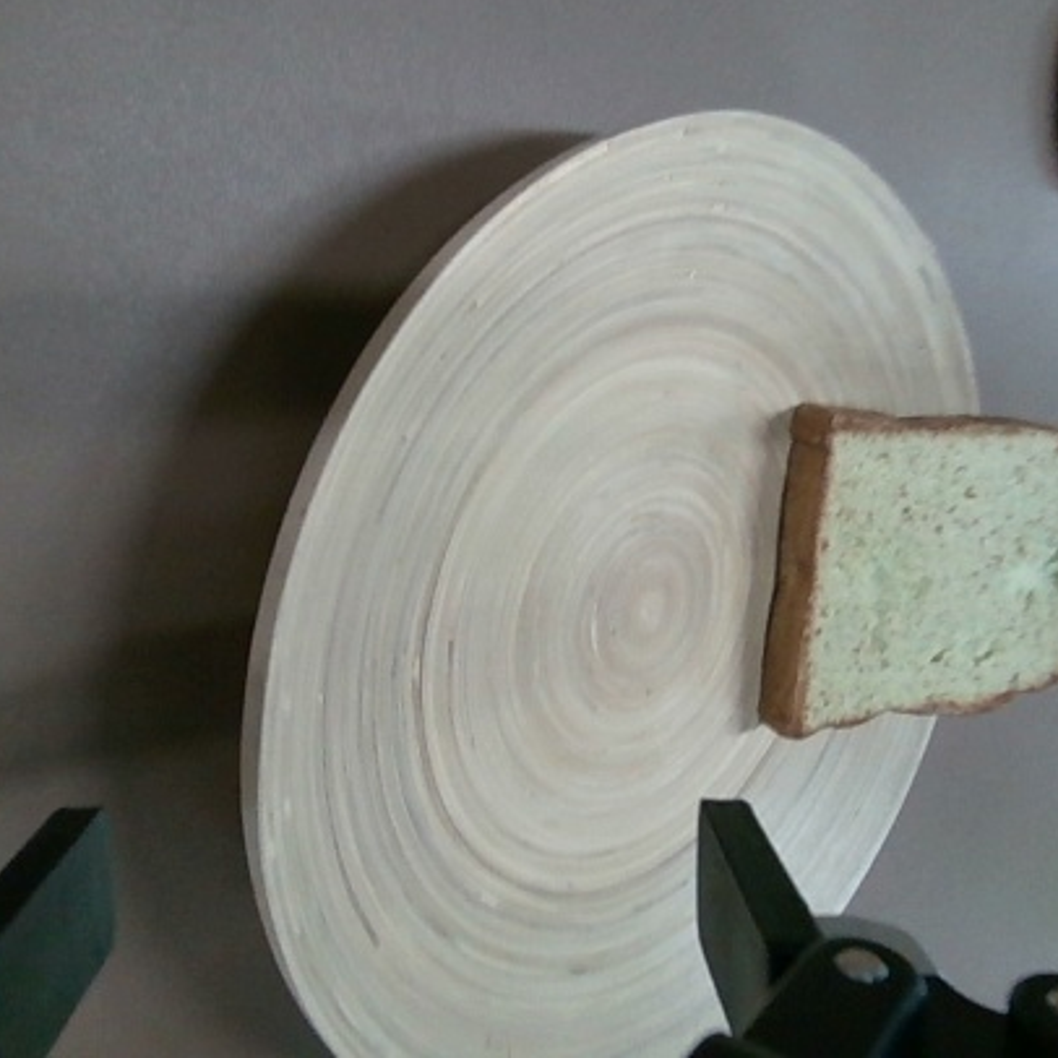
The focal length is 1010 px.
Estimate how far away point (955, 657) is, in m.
0.367
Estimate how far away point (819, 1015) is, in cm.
9.6
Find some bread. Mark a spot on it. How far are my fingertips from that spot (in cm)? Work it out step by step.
Where the fingertips would meet: at (408, 825), depth ≈ 16.4 cm
Bread: at (936, 590), depth ≈ 35.8 cm
Forward = object depth - fingertip depth = 35.8 - 16.4 = 19.4 cm
Right of the fingertips ≈ 17.6 cm
Down from the fingertips ≈ -1.0 cm
Total distance = √(forward² + right² + down²) = √(19.4² + 17.6² + (-1.0)²) = 26.2 cm
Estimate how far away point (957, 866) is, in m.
0.520
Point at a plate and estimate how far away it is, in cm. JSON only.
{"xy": [519, 665], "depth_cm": 29.3}
